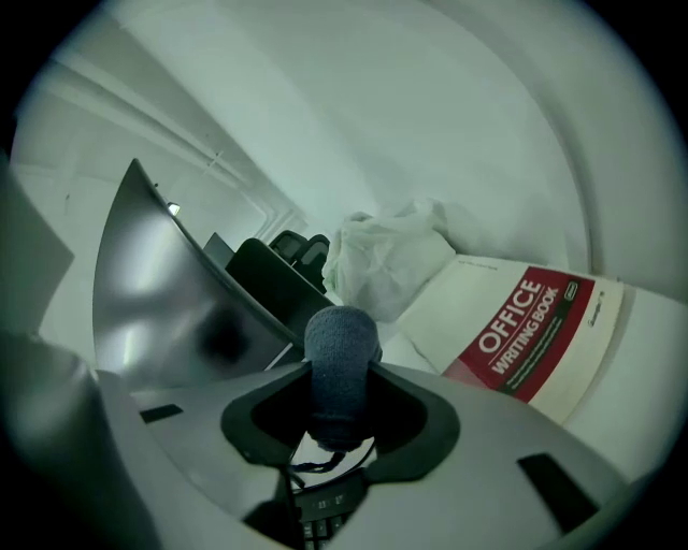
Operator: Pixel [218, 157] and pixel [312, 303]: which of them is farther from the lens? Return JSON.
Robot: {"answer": "pixel [218, 157]"}
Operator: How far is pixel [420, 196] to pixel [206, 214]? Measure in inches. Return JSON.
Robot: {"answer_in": 138.9}
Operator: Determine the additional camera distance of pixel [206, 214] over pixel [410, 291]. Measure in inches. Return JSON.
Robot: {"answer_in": 82.6}
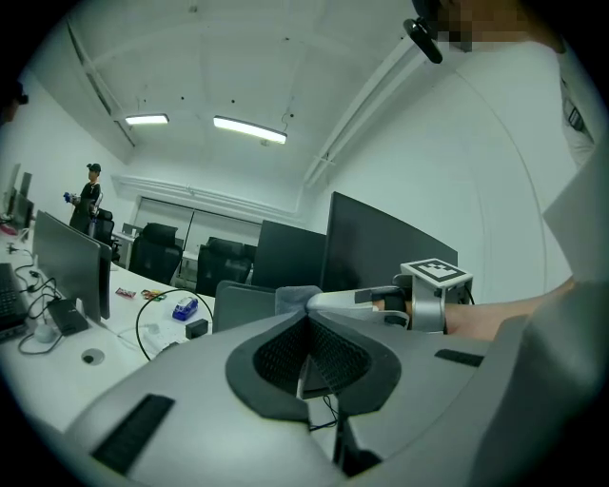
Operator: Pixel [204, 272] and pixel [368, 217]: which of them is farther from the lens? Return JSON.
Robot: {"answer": "pixel [204, 272]"}
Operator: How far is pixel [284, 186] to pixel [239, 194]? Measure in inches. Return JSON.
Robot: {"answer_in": 39.7}
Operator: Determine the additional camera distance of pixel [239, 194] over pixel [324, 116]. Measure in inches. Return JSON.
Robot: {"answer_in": 38.1}
